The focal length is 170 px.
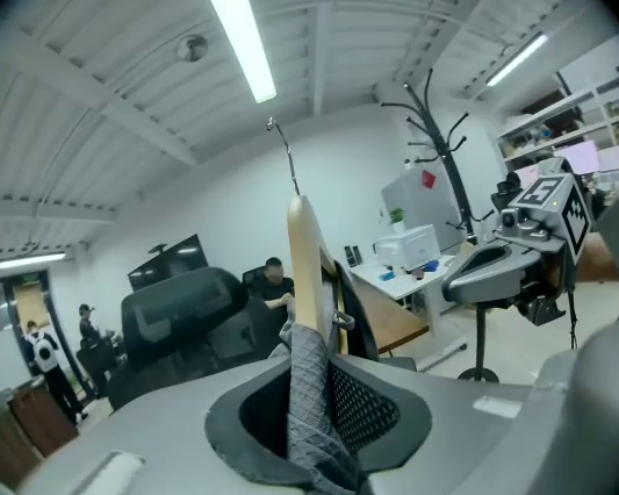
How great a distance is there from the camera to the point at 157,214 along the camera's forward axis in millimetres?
1874

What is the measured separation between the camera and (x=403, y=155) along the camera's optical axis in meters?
1.879

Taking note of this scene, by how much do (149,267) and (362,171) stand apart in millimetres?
2673

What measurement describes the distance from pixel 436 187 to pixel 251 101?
2019mm

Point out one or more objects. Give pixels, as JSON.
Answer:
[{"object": "fabric", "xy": [311, 436]}, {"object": "hanger", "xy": [304, 272]}]

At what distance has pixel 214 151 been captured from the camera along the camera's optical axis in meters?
1.885

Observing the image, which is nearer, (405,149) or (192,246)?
(192,246)

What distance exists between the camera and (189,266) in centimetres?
156.1

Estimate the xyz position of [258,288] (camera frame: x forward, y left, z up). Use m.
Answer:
(1.655, 0.505, -0.407)

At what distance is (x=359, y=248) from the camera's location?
1.921 m

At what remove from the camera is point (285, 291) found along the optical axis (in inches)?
65.38

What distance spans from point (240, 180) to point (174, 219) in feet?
3.271

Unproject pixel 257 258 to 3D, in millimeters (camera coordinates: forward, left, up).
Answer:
(1918, 589, -122)

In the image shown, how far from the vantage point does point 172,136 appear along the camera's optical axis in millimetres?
1386

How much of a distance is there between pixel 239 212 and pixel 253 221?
0.202m

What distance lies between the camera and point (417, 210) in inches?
56.23

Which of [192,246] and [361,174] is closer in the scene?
[192,246]
